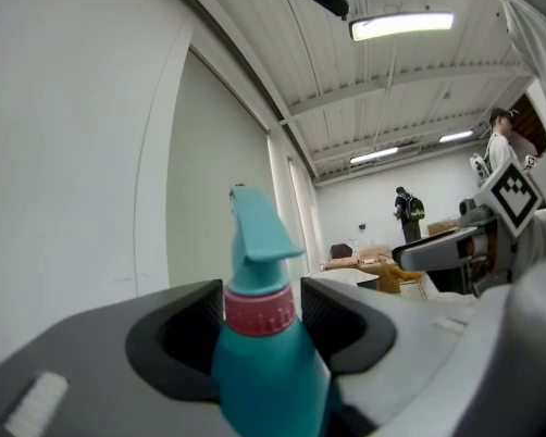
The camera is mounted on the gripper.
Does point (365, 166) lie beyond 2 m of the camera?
yep

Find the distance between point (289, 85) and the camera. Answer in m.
approx. 1.71 m

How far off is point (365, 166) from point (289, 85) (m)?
approx. 3.37 m

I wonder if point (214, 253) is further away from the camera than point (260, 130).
nope

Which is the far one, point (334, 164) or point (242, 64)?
point (334, 164)

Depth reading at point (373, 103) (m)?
approx. 2.17 m

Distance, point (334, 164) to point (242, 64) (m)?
approx. 3.48 m

